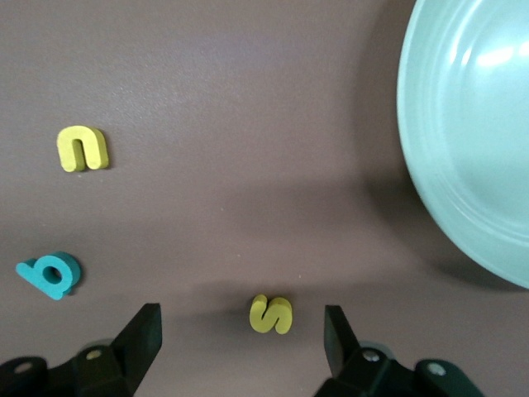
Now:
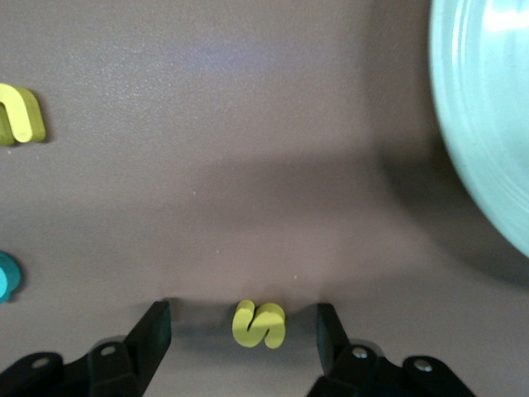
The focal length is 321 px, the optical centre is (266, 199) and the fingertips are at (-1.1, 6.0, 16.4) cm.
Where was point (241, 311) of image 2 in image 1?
[257, 303]
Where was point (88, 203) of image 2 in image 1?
[138, 216]
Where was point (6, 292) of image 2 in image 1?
[69, 286]
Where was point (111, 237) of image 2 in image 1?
[154, 243]
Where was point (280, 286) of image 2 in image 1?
[288, 284]
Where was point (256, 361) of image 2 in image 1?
[268, 344]
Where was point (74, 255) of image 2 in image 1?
[124, 257]
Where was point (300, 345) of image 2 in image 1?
[304, 331]
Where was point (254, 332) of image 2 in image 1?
[266, 320]
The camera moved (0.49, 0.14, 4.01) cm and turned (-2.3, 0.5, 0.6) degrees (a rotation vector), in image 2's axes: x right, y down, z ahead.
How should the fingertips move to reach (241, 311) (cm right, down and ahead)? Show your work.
In image 1: (257, 303)
Lens distortion: small
With the camera's turn undone = (257, 303) rotated by (2.3, -0.5, -0.6) degrees = (255, 289)
Disparity in y = 289 − 311 = -22 px
Pixels from centre = 289 − 199 = 90 px
Depth = (focal length × move down − pixels from centre × move ahead) ÷ disparity = (321 × 0.14 − 90 × 4.01) ÷ (-22) = (44.94 − 360.9) ÷ (-22) = -315.96 ÷ (-22) = 14.4 cm
Right of the camera = (x − centre x) × depth ÷ focal length = (241 − 266) × 14.4 ÷ 321 = -1.1 cm
Down from the camera = (y − centre y) × depth ÷ focal length = (311 − 199) × 14.4 ÷ 321 = 5.0 cm
From the fingertips = (right, down, depth) − fingertips = (-1.1, 5.0, 14.4) − (-1.1, 6.0, 16.4) = (0.0, -1.0, -2.0) cm
Between the fingers? maybe
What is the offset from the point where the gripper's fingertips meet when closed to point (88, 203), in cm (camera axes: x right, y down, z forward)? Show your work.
In image 1: (138, 216)
Lens distortion: small
With the camera's turn undone = (138, 216) rotated by (2.3, -0.5, -0.6) degrees = (135, 204)
Disparity in x = 135 − 88 = 47 px
Pixels from centre = 135 − 266 = -131 px
Depth = (focal length × move right − pixels from centre × move ahead) ÷ disparity = (321 × 0.49 − (-131) × 4.01) ÷ 47 = (157.29 − (-525.31)) ÷ 47 = 682.6 ÷ 47 = 14.5 cm
Right of the camera = (x − centre x) × depth ÷ focal length = (88 − 266) × 14.5 ÷ 321 = -8.0 cm
Down from the camera = (y − centre y) × depth ÷ focal length = (203 − 199) × 14.5 ÷ 321 = 0.2 cm
From the fingertips = (right, down, depth) − fingertips = (-8.0, 0.2, 14.5) − (-1.1, 6.0, 16.4) = (-6.9, -5.8, -1.9) cm
Between the fingers? no
